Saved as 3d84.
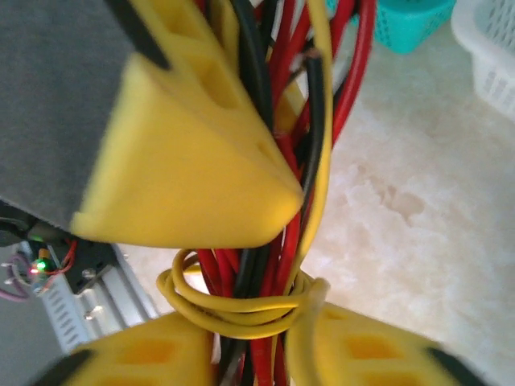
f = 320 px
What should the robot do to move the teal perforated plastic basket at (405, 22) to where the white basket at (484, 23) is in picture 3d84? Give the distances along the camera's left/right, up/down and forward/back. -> right: 0.058 metres / down: 0.008 metres / back: 0.011 metres
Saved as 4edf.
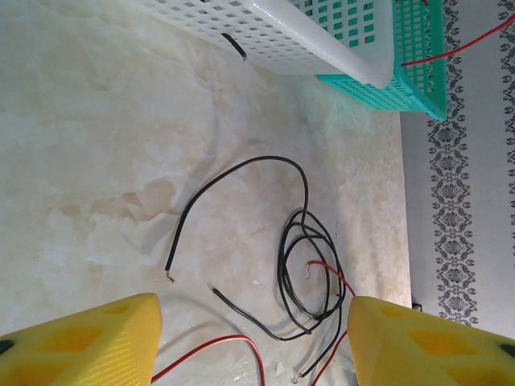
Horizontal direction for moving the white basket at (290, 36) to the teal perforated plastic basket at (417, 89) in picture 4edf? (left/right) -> right
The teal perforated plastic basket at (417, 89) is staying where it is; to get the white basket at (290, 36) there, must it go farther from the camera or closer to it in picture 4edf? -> farther
